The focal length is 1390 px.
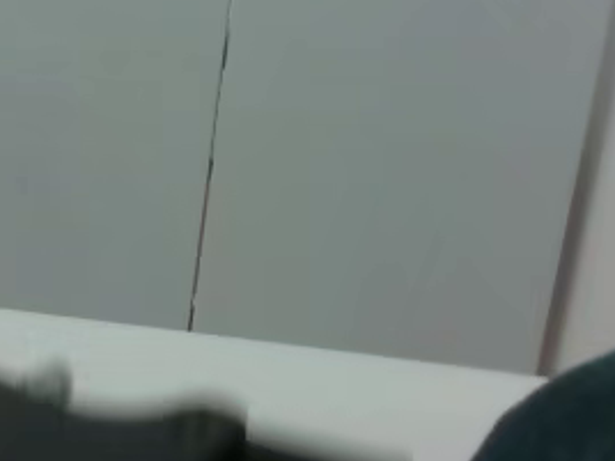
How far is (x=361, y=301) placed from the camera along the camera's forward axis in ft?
4.356

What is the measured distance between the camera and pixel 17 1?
3.994 ft

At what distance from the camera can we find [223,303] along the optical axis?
1339mm

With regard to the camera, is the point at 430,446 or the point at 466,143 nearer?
the point at 430,446

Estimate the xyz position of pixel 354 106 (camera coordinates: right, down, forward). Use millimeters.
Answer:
(42, -110, 1237)

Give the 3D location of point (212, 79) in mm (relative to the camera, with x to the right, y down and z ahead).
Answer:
(-85, -136, 1238)

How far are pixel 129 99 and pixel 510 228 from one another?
364 millimetres

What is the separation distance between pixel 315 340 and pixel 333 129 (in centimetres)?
22.2

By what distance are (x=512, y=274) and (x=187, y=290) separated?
1.001 feet

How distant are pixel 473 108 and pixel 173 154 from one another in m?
0.274

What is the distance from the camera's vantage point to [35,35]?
1.231m

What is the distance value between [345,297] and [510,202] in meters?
0.180

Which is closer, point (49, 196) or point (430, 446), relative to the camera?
point (430, 446)

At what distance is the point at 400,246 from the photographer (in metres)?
1.300

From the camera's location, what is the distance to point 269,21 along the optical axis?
47.61 inches

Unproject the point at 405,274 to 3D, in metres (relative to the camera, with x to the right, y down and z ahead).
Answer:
(0.090, 0.040, 1.312)

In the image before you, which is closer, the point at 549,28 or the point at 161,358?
the point at 161,358

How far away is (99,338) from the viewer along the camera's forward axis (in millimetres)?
647

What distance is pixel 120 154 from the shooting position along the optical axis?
50.27 inches

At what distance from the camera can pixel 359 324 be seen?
52.72 inches

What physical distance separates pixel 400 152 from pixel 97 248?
30.5cm
